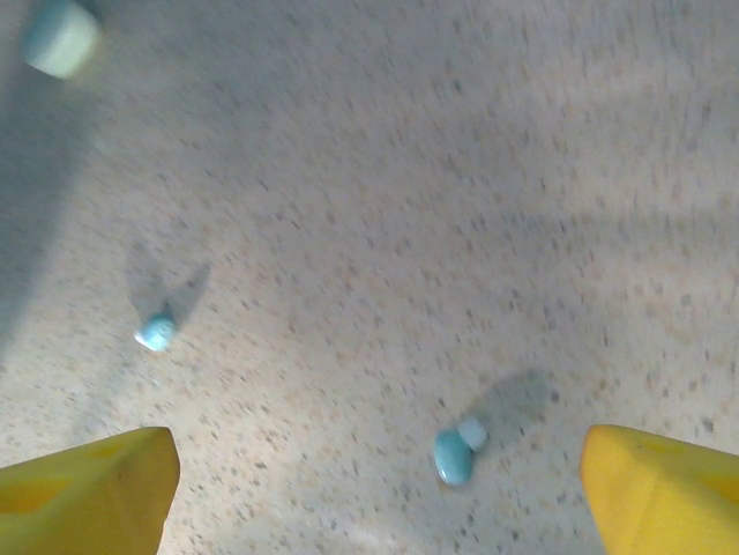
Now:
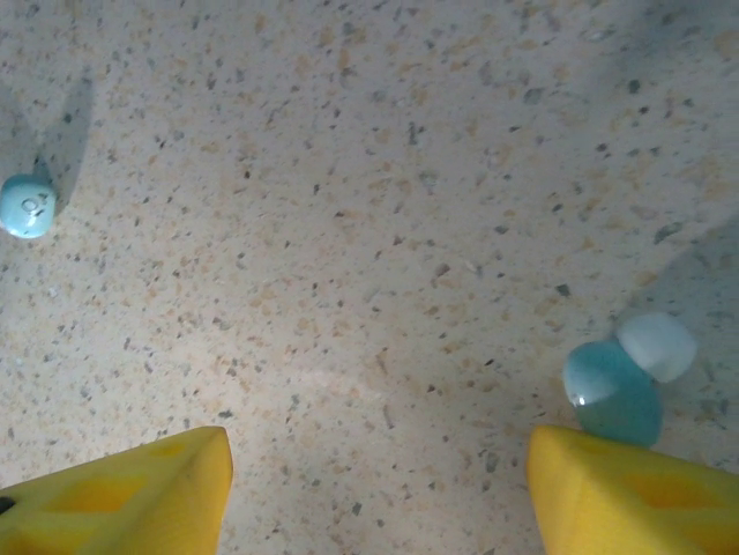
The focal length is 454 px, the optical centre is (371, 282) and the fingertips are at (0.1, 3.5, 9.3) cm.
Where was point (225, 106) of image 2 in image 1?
[285, 294]
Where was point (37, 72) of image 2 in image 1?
[176, 256]
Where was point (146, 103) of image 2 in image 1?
[240, 284]
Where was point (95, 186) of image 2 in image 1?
[200, 323]
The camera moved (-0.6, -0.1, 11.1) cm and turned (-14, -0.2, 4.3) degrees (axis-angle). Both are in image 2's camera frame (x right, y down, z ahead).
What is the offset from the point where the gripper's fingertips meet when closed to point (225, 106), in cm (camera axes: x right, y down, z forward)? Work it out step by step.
Same point in image 1: (285, 294)
Lens distortion: small
With the camera's turn undone = (285, 294) rotated by (14, 0.2, -4.3) degrees = (282, 188)
Shift in y = 188 − 106 = 82 px
Pixels from centre = 188 − 282 = -94 px
Depth = (focal length × move down − pixels from centre × move ahead) / shift = (454 × (-0.1) − (-94) × 11.1) / 82 = (-45.4 − (-1043.4)) / 82 = 998 / 82 = 12.2 cm
Right of the camera = (x − centre x) × depth / focal length = (225 − 371) × 12.2 / 454 = -3.9 cm
Down from the camera = (y − centre y) × depth / focal length = (106 − 282) × 12.2 / 454 = -4.7 cm
Offset = (right, down, depth) − fingertips = (-3.9, -4.7, 12.2) − (0.1, 3.5, 9.3) = (-4.0, -8.2, 2.9) cm
Between the fingers? no
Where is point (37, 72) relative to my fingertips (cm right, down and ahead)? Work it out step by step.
Same point in image 1: (176, 256)
Lens distortion: small
With the camera's turn undone = (176, 256) rotated by (14, 0.2, -4.3) degrees = (164, 157)
Shift in x = 164 − 37 = 127 px
Pixels from centre = 164 − 371 = -207 px
Depth = (focal length × move right − pixels from centre × move ahead) / shift = (454 × (-0.6) − (-207) × 11.1) / 127 = (-272.4 − (-2297.7)) / 127 = 2025.3 / 127 = 15.9 cm
Right of the camera ≈ -11.8 cm
Down from the camera ≈ -7.5 cm
Offset = (right, down, depth) − fingertips = (-11.8, -7.5, 15.9) − (0.1, 3.5, 9.3) = (-11.9, -11.0, 6.6) cm
Between the fingers? no
